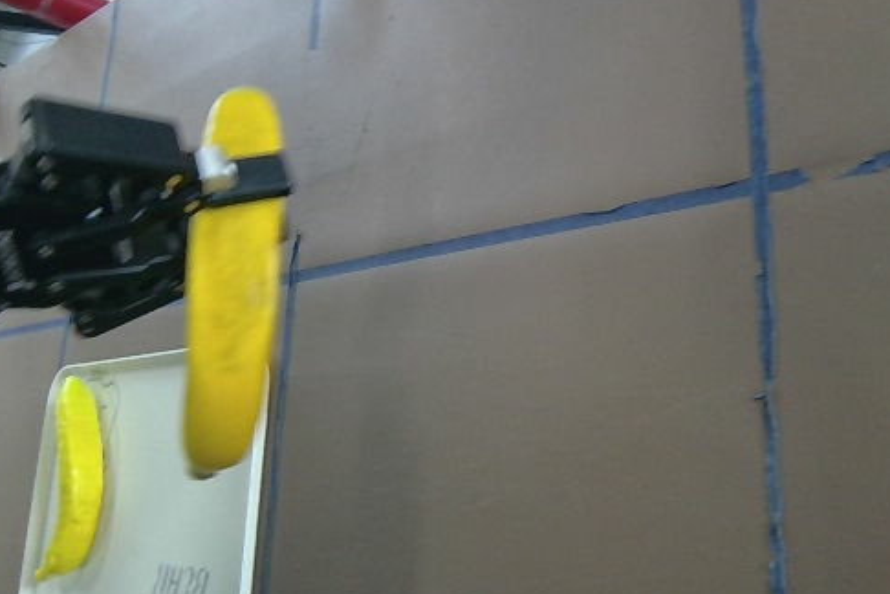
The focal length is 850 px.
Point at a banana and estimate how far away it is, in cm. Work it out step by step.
Position in the image: (79, 437)
Edges: (64, 572), (86, 386)
Apparent size = √((86 - 64)² + (572 - 386)²) = 187 px
Actual size ≈ 17.5 cm
Depth = focal length × actual size / apparent size = 850 × 17.5 / 187 = 79.5 cm
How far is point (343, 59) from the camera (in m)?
0.718
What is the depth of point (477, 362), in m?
0.553
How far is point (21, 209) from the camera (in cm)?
36.6
